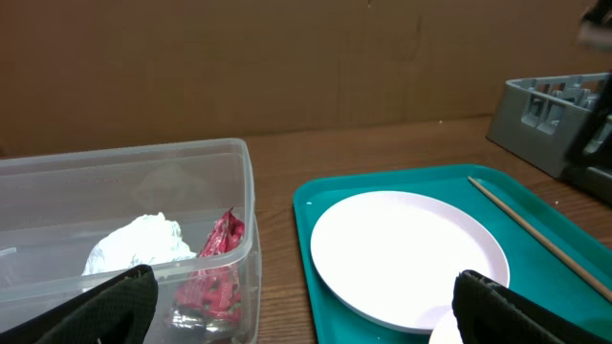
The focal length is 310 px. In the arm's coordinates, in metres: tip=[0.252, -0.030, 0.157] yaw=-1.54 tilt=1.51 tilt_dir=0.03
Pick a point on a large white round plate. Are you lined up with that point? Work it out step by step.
Large white round plate: at (396, 242)
Spot straight below the gripper: below the image
Gap right in the image ~ 0.097 m
Gap up in the image ~ 0.189 m
Image right, in the arm's axes = (cos(yaw), sin(yaw)) = (cos(-1.54), sin(-1.54)) = (0.031, -1.000)
Image up, in the arm's axes = (-sin(yaw), cos(yaw)) = (1.000, 0.031)
Move = gap right * image right + gap up * image up = 0.097 * (0.031, -1.000) + 0.189 * (1.000, 0.031) = (0.192, -0.091) m
Goal = tip + move = (0.252, -0.030) + (0.192, -0.091) = (0.444, -0.121) m
Length of the move = sqrt(0.192**2 + (-0.091)**2) = 0.212 m
Lined up (within 0.02 m)? 0.212 >= 0.02, so no
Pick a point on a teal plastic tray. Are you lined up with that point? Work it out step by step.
Teal plastic tray: at (542, 280)
Spot straight below the gripper: below the image
Gap right in the image ~ 0.224 m
Gap up in the image ~ 0.137 m
Image right, in the arm's axes = (cos(yaw), sin(yaw)) = (cos(-1.54), sin(-1.54)) = (0.031, -1.000)
Image up, in the arm's axes = (-sin(yaw), cos(yaw)) = (1.000, 0.031)
Move = gap right * image right + gap up * image up = 0.224 * (0.031, -1.000) + 0.137 * (1.000, 0.031) = (0.144, -0.220) m
Goal = tip + move = (0.252, -0.030) + (0.144, -0.220) = (0.396, -0.250) m
Length of the move = sqrt(0.144**2 + (-0.220)**2) = 0.263 m
Lined up (within 0.02 m)? 0.263 >= 0.02, so no
